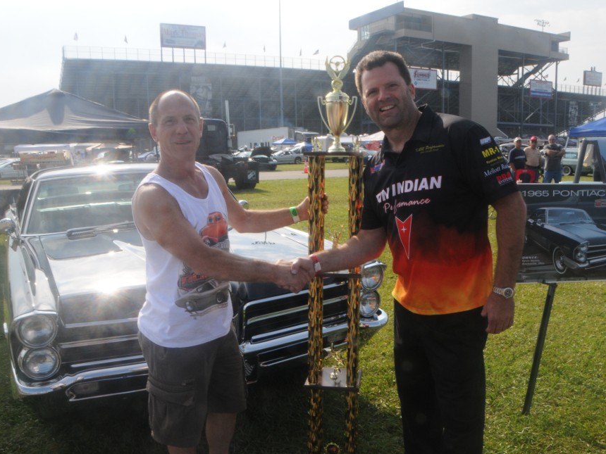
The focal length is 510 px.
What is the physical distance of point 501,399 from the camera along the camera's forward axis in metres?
3.44

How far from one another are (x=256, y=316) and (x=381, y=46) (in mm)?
51953

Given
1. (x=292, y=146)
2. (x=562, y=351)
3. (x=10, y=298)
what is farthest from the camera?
(x=292, y=146)

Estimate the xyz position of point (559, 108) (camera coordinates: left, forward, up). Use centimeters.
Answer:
(-3335, 6600, 1546)

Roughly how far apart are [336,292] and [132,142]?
824cm

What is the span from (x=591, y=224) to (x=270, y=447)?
240 cm

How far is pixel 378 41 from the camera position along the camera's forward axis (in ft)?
165

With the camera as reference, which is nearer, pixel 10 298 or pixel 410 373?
pixel 410 373

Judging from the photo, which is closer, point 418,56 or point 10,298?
point 10,298

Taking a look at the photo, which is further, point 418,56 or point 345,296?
point 418,56

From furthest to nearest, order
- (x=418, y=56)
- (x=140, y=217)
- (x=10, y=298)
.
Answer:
(x=418, y=56), (x=10, y=298), (x=140, y=217)

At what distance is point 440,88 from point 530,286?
51004 mm

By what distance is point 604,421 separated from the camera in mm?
3111

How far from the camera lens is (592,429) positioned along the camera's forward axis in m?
3.04

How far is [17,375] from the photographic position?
105 inches

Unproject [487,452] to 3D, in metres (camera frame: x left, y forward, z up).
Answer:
(-1.05, 2.89, -1.28)

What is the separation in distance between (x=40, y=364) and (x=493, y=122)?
2240 inches

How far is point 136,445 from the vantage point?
9.98 ft

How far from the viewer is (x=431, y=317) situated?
2162mm

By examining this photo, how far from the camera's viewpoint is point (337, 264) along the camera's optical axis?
2362mm

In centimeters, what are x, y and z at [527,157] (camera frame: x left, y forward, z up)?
(-565, 1280, 176)

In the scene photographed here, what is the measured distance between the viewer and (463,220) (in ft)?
6.79

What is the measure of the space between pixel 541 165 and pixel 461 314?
13742mm
